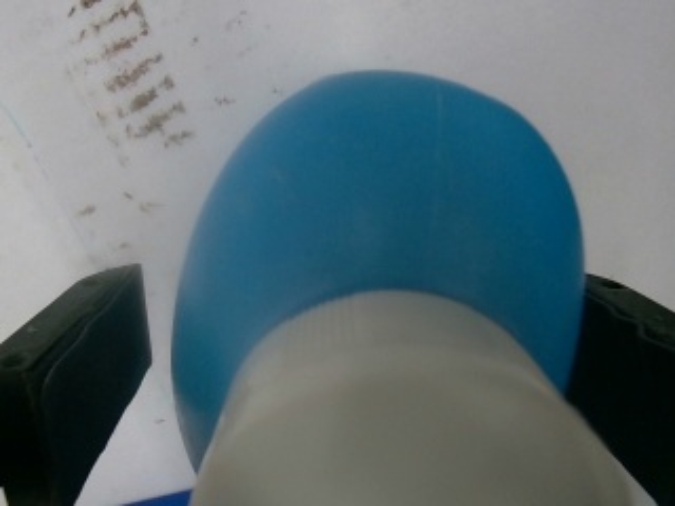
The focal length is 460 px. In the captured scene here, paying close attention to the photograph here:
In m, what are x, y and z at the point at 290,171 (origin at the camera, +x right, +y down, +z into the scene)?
(-0.006, -0.009, 0.053)

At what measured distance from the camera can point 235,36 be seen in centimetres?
19.1

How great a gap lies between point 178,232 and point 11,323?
0.362 feet

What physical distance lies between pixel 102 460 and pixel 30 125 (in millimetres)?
196

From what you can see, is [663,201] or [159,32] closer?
[159,32]

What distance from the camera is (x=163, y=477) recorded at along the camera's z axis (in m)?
0.268

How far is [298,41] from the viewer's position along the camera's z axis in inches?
7.59

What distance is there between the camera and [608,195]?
0.720 ft

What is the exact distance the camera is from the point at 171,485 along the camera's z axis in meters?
0.269

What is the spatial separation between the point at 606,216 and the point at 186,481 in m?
0.269

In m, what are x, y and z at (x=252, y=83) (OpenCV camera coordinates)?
(-0.038, -0.074, 0.197)

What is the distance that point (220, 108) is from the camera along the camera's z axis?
0.200 m

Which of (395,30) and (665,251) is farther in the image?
(665,251)

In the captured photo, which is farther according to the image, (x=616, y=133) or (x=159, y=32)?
(x=616, y=133)

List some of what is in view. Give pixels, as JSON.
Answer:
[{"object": "bottle", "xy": [387, 199]}]

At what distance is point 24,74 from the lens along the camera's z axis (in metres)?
0.192

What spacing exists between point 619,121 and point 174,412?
26.4 cm

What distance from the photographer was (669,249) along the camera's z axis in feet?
0.751
